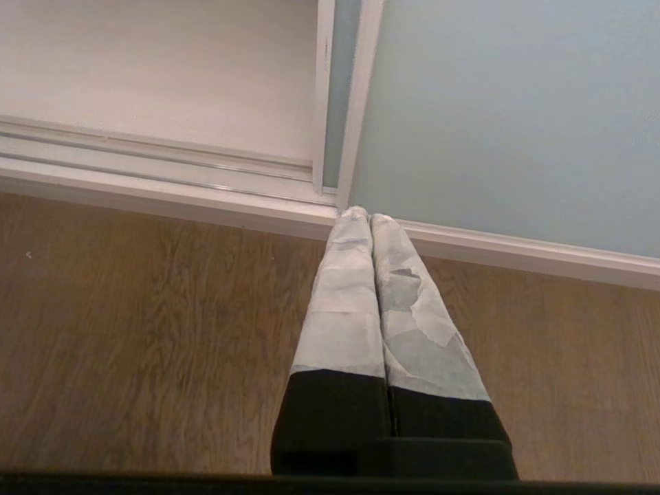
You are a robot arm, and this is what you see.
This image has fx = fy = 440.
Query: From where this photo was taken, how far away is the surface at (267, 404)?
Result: I'd estimate 64.5 cm.
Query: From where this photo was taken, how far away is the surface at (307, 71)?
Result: I'd estimate 81.5 cm.
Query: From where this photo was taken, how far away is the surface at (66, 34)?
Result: I'd estimate 80.9 cm.
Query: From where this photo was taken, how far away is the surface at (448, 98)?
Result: I'd estimate 45.1 cm.
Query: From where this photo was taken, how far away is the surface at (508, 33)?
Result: I'd estimate 38.0 cm.
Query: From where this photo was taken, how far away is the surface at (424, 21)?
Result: I'd estimate 37.9 cm.
